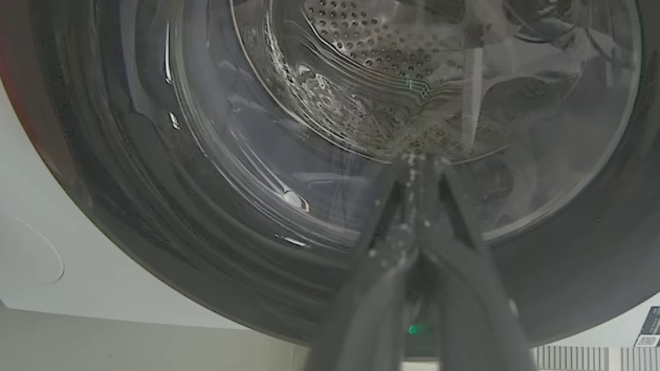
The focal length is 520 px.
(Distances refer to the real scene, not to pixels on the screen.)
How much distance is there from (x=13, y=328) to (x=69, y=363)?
4.86 inches

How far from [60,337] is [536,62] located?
754 millimetres

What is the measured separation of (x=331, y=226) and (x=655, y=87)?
0.915 feet

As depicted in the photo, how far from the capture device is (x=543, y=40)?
337 mm

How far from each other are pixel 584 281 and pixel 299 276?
23.6cm

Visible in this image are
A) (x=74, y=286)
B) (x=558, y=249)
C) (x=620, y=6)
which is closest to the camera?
(x=620, y=6)

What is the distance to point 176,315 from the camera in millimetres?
610

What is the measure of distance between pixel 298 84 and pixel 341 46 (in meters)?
0.049

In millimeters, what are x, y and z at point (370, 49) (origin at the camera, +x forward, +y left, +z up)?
(397, -31, 106)

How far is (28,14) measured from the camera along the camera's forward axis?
1.137ft

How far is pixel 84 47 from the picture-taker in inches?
14.28

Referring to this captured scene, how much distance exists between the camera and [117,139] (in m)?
0.403

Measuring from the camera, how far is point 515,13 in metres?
0.335

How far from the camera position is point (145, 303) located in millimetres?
608

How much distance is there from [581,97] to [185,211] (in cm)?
31.6

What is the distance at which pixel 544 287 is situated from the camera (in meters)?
0.402

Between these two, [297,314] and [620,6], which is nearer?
[620,6]

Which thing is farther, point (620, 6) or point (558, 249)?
point (558, 249)

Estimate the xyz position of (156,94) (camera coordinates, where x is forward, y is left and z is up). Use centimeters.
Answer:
(39.2, 12.2, 6.6)

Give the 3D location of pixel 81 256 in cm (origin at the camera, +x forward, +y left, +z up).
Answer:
(57.7, 24.6, -6.9)

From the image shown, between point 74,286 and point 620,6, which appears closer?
point 620,6

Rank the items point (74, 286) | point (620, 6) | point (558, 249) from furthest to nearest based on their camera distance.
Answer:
1. point (74, 286)
2. point (558, 249)
3. point (620, 6)

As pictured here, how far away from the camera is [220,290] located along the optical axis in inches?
18.44
